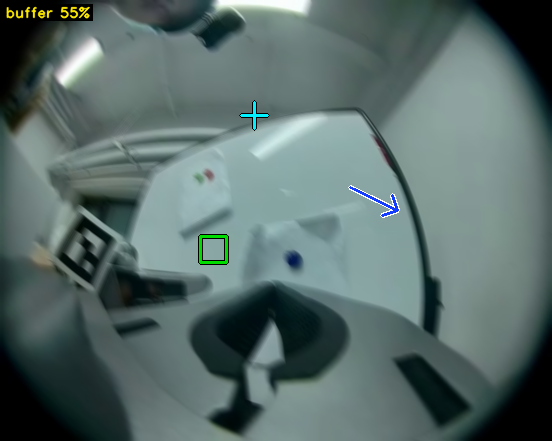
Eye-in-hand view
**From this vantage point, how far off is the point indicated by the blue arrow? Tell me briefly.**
Maybe 22.4 cm.

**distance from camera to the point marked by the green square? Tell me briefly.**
The camera is 31.2 cm from the point marked by the green square.

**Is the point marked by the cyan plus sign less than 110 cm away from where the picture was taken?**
no

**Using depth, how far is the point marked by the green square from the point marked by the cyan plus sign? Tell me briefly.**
Around 200.6 cm, point to point.

